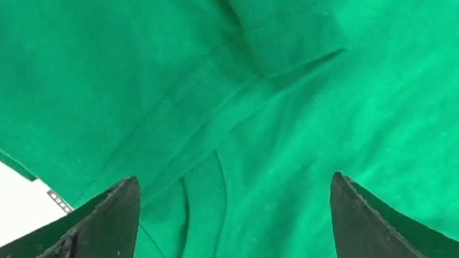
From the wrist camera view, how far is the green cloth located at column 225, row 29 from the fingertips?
roughly 8.4cm
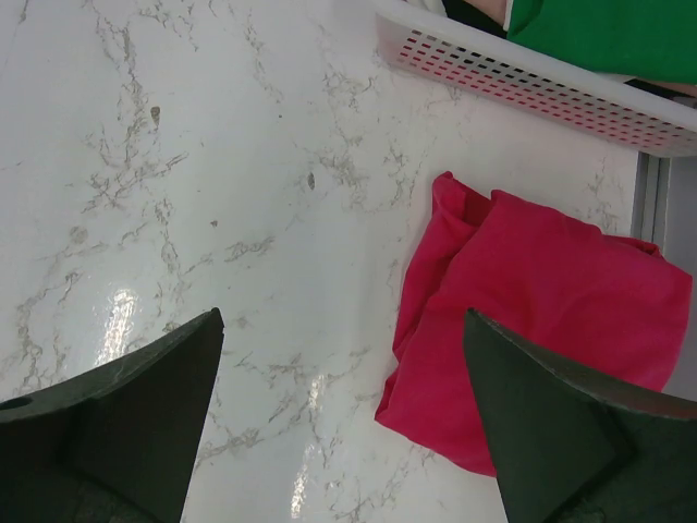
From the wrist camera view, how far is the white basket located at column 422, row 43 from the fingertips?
roughly 22.4cm
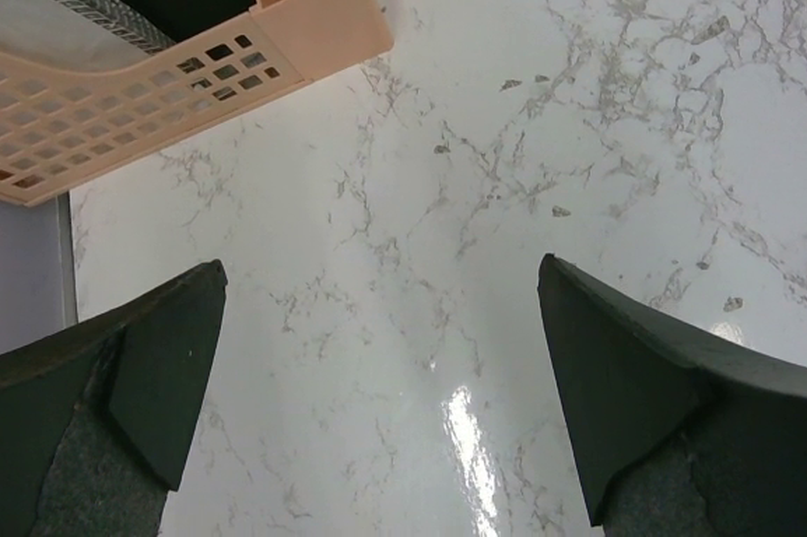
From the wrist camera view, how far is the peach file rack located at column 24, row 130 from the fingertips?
roughly 31.7cm
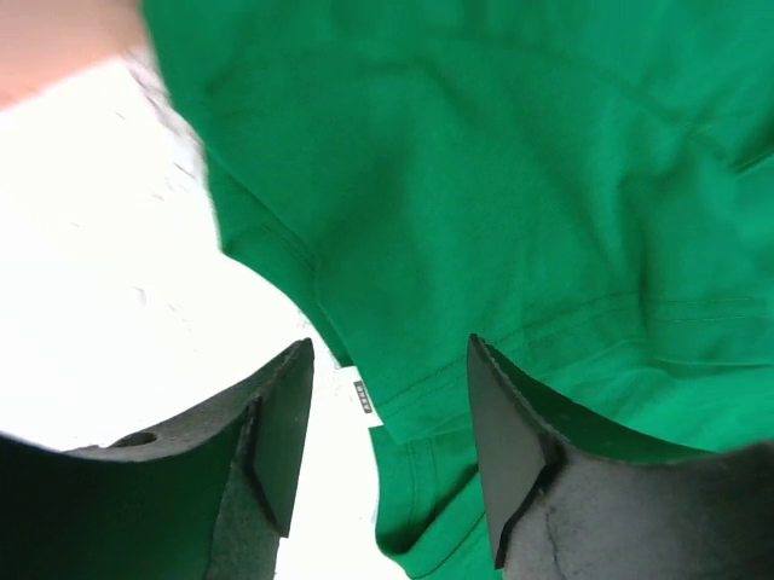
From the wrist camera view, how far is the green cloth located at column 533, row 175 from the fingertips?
roughly 8.6cm
